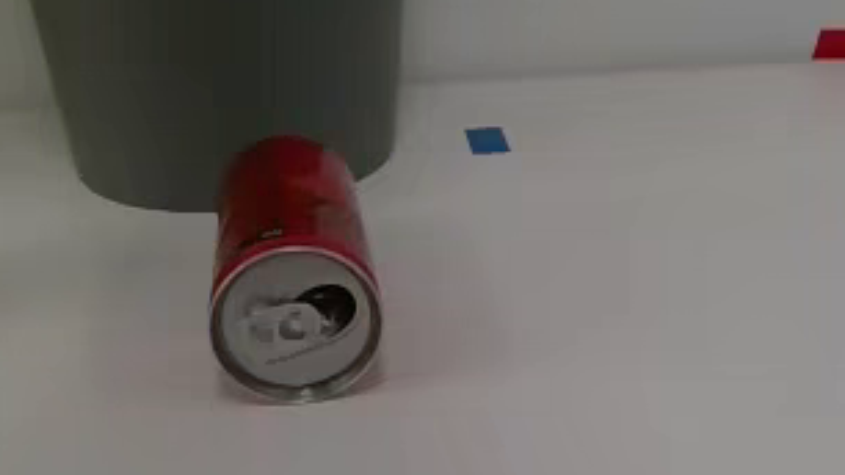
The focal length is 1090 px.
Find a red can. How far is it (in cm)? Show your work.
Location: (299, 269)
Endpoints: (214, 269), (374, 269)
Size in pixels = 374 - 214 = 160 px
Actual size: about 4.8 cm
Depth = focal length * actual size / size in pixels = 1090 * 4.8 / 160 = 32.7 cm
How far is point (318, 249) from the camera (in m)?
0.317
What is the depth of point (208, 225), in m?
0.464
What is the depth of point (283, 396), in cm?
33.6
